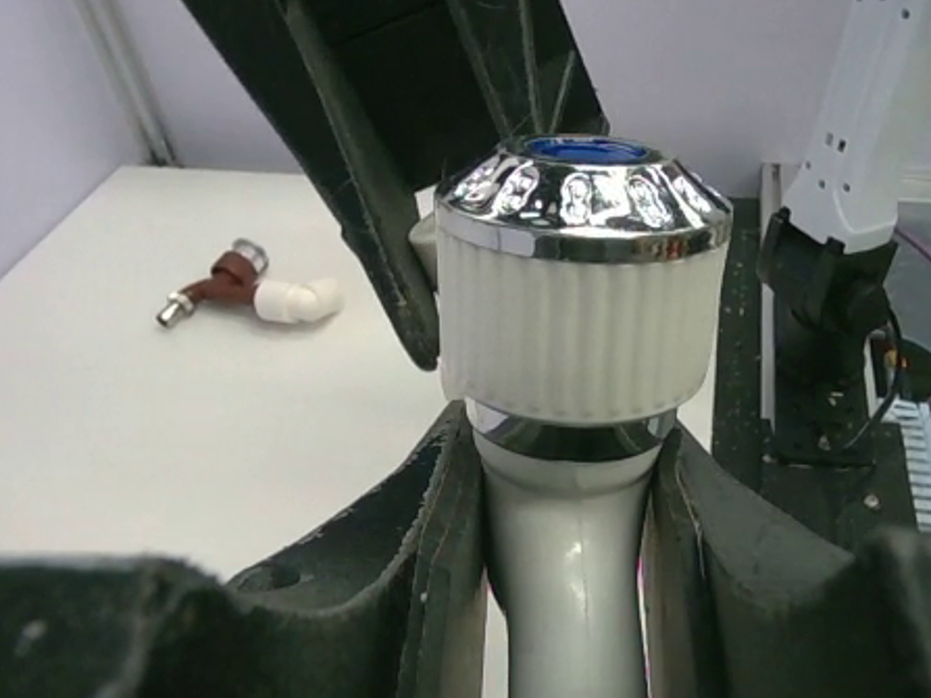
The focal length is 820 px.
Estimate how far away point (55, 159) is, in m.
0.846
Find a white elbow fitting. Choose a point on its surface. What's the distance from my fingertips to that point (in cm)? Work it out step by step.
Where the fingertips would meet: at (566, 421), depth: about 14.9 cm
White elbow fitting: at (280, 301), depth: about 69.7 cm
Forward = object depth - fingertip depth = 69.7 - 14.9 = 54.8 cm
Right of the fingertips: about -25.7 cm
Down from the fingertips: about -3.6 cm
Total distance = sqrt(forward^2 + right^2 + down^2) = sqrt(54.8^2 + (-25.7)^2 + (-3.6)^2) = 60.6 cm
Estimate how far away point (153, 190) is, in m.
0.895
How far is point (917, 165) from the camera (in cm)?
85.1
